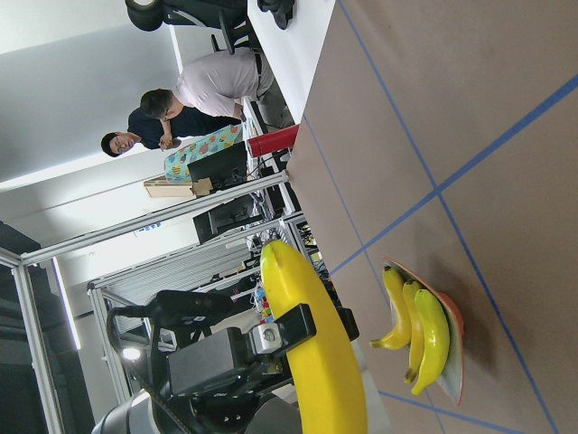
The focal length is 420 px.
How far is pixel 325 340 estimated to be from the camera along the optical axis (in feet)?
0.855

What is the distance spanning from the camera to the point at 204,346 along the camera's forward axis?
274 mm

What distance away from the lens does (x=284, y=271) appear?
28.4cm

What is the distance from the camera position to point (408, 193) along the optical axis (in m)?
0.756

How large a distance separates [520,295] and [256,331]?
17.76 inches

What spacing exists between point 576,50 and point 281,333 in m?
0.373

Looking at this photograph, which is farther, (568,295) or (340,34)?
(340,34)

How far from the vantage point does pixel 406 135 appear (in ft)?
2.290

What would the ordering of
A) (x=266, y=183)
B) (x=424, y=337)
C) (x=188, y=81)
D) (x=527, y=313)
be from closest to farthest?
(x=527, y=313), (x=424, y=337), (x=266, y=183), (x=188, y=81)

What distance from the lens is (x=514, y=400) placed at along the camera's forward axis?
65.3 cm

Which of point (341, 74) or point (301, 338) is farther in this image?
point (341, 74)

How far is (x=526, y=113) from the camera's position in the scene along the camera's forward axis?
1.504 ft

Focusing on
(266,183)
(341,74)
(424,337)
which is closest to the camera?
(424,337)

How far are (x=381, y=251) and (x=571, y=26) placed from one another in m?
0.630

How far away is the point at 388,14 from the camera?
632 millimetres

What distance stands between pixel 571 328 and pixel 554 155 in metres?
0.216

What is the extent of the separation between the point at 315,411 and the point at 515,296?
43.9cm

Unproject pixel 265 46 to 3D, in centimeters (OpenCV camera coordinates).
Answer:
(-8.8, -63.9, 157.7)

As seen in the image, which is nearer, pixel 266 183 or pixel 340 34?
pixel 340 34

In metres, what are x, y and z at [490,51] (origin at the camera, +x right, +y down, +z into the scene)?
(0.231, -0.188, 0.476)

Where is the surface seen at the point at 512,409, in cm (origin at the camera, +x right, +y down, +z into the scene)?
(35.8, 31.1, 66.6)

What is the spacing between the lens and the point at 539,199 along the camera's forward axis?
0.481 meters

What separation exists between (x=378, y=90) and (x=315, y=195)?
57.7cm
